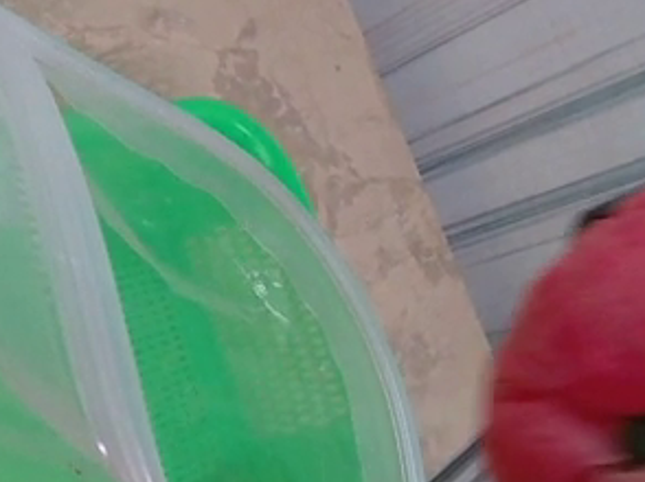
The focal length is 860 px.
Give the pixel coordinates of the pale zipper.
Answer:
[80,327]

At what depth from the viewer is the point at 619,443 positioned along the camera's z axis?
0.11 meters

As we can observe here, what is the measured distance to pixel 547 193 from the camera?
83.1cm

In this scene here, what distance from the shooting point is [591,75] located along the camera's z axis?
2.583 feet

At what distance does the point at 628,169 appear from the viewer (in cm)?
78.9

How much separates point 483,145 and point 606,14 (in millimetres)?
157

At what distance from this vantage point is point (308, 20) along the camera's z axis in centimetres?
75.7

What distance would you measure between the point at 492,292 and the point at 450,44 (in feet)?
0.80

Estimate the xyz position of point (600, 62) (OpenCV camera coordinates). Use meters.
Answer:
(0.234, -0.153, 0.780)

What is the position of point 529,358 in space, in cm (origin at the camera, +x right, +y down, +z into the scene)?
(2.5, 1.5, 11.1)

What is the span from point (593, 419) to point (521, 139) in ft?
2.45

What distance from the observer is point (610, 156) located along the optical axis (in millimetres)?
794

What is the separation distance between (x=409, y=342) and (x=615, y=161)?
24.6 centimetres

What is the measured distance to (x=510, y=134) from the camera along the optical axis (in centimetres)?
83.7

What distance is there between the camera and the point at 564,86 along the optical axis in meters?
0.80
